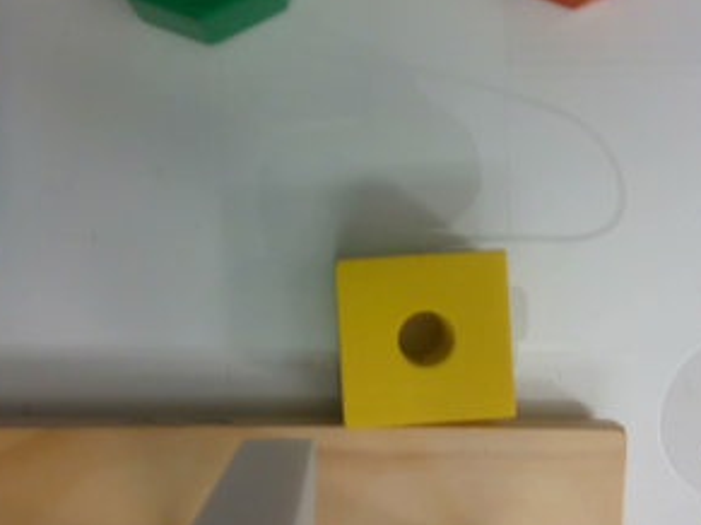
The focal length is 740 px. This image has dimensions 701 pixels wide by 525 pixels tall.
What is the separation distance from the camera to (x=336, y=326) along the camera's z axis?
243mm

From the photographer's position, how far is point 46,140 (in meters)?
0.236

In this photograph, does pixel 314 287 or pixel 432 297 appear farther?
pixel 314 287

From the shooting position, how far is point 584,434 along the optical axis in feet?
0.748

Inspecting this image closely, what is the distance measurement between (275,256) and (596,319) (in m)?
0.108

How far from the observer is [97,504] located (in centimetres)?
22.2

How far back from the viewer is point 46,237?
237mm

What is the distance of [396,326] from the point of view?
0.214 metres

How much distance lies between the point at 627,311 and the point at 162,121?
16.5 centimetres

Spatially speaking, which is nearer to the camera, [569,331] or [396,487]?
[396,487]

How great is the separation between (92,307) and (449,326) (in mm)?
114

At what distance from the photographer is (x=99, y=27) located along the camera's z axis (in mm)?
236

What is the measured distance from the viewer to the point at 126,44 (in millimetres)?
237

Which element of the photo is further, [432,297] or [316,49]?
[316,49]

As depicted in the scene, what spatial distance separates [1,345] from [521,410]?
170 millimetres

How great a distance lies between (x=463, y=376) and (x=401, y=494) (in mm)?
43

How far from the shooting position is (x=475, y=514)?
228 millimetres

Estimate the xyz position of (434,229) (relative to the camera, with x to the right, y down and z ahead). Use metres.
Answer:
(0.028, -0.011, 0.244)

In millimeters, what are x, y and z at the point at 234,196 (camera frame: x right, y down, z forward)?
(-38, -22, 240)

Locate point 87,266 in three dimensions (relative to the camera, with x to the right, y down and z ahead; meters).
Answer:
(-0.084, 0.001, 0.238)

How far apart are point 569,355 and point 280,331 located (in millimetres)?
96
